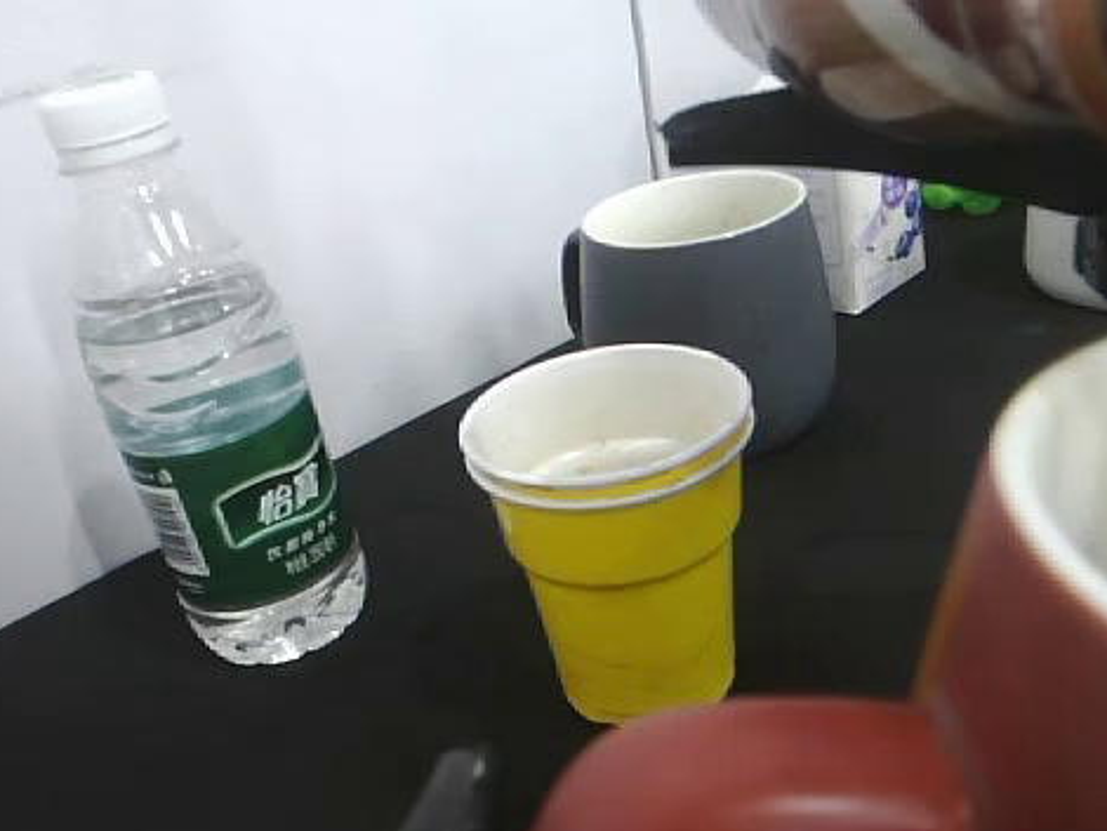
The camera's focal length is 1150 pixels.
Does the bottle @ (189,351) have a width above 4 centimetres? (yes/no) Yes
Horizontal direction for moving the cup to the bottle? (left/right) Left
